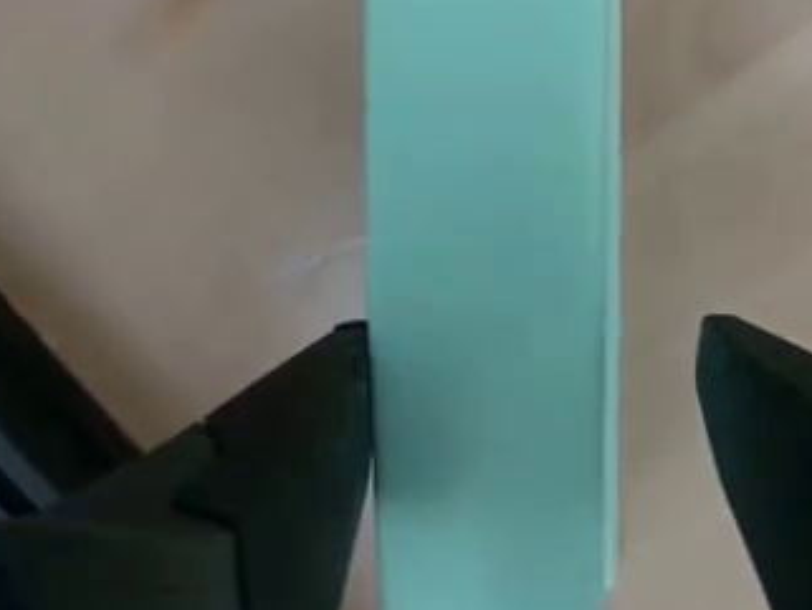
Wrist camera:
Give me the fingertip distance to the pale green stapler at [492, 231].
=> 2.3 cm
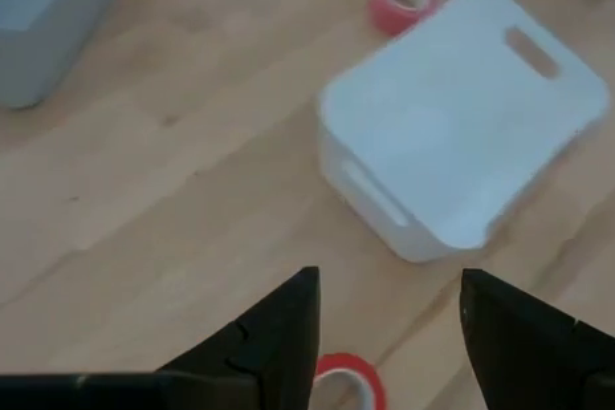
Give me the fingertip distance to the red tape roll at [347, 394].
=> 20.8 cm
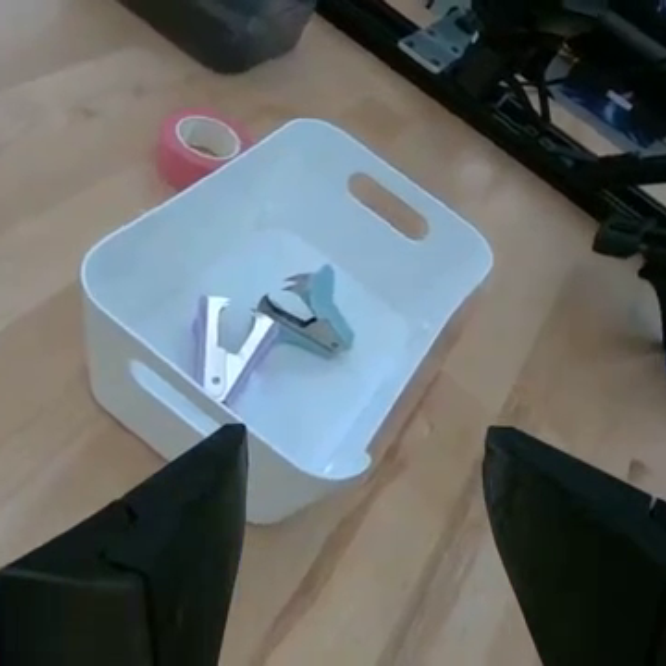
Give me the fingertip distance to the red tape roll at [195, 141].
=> 34.1 cm
